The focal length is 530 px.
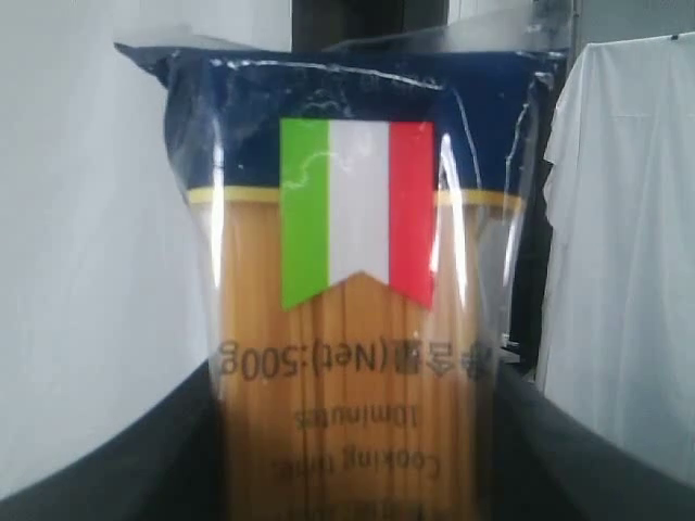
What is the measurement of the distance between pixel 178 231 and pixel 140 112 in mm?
136

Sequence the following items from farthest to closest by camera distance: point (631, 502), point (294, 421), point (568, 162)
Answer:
point (568, 162) > point (294, 421) > point (631, 502)

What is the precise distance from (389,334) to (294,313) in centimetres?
1.6

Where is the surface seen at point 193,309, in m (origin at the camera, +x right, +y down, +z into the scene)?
(-0.181, 0.088, 0.637)

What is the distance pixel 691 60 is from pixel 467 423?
6.643 ft

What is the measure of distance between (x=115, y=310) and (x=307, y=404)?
52.0 centimetres

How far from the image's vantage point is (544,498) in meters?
0.071

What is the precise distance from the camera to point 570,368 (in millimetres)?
1904

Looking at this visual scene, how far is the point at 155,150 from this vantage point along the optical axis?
58.2 centimetres

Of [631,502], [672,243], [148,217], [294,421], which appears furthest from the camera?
[672,243]

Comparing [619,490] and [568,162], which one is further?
[568,162]

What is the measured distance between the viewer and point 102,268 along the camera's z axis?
537mm

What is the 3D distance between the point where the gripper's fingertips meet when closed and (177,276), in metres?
0.532

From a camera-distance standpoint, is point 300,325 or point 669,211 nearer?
point 300,325

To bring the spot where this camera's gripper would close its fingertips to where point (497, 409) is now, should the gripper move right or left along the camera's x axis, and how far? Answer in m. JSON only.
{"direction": "right", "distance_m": 0.024}

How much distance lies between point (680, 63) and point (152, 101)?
1.769m

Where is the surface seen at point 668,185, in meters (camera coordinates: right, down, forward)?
(1.036, -0.164, 1.738)

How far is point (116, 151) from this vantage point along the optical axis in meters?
0.544

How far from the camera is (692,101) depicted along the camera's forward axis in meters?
1.698

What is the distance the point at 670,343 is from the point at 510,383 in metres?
1.909

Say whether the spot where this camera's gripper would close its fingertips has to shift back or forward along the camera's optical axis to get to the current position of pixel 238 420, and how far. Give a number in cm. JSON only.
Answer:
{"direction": "back", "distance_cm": 3.1}

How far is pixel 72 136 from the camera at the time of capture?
50.6 cm

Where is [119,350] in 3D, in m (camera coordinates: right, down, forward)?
(-0.235, 0.119, 0.559)

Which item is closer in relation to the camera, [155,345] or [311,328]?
[311,328]

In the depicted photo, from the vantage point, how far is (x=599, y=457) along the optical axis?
7.4cm

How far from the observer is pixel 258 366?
88mm

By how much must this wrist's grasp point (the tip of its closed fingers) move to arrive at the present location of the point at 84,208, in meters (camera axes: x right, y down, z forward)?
(-0.254, -0.058, 0.399)
